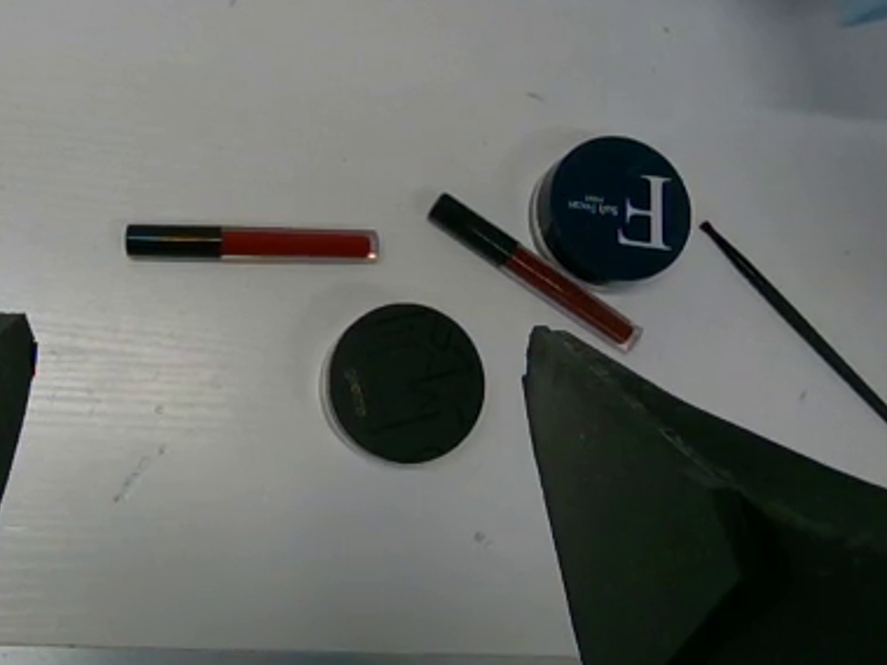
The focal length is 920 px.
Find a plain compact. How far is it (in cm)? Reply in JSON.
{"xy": [408, 380], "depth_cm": 35.6}
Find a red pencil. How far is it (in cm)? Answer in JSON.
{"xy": [251, 242], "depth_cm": 38.1}
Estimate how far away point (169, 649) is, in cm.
35.2
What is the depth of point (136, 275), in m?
0.379
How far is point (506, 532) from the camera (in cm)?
37.4
